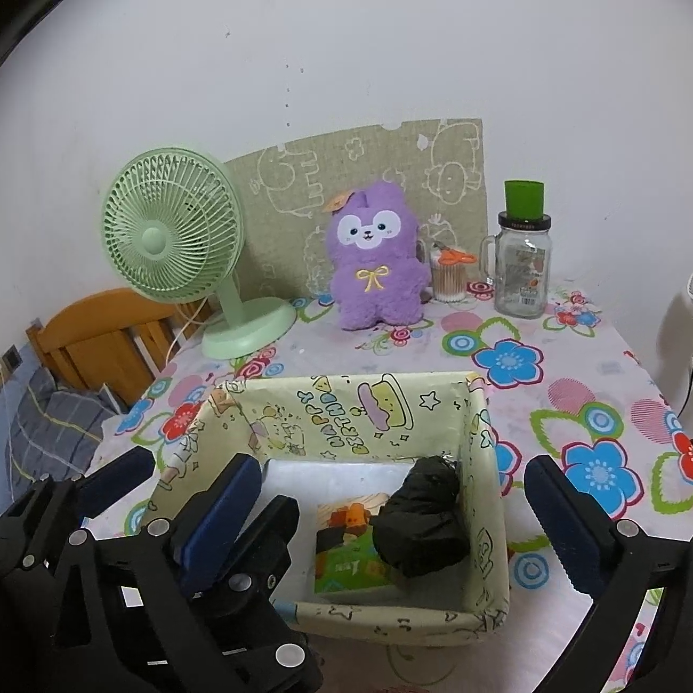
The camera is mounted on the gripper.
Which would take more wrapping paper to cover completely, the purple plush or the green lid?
The purple plush
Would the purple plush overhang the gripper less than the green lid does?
No
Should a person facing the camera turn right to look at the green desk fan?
Yes
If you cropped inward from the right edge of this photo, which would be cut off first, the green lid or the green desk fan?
The green lid
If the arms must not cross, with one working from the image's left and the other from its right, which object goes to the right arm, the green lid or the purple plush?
The green lid
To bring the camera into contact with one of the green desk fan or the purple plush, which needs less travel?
The green desk fan
